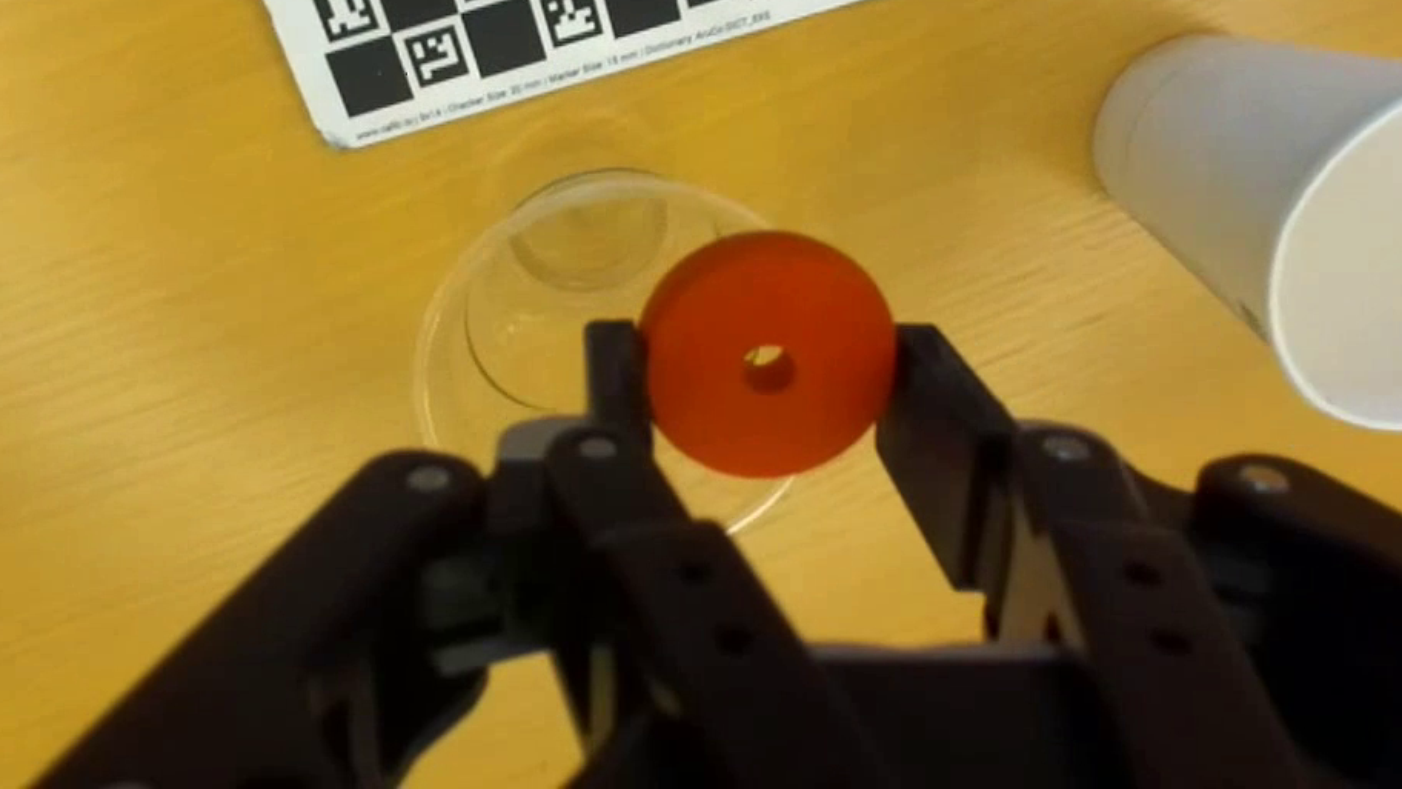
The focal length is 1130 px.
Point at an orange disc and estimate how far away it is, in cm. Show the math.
Pixel: (764, 325)
Edge pixels: (756, 232), (784, 475)
Size in the image = √((784 - 756)² + (475 - 232)²) = 245 px
True size ≈ 3.6 cm
Depth = focal length · true size / size in the image = 1130 · 3.6 / 245 = 16.6 cm
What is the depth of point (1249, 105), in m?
0.28
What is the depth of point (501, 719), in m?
0.42
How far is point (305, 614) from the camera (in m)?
0.10
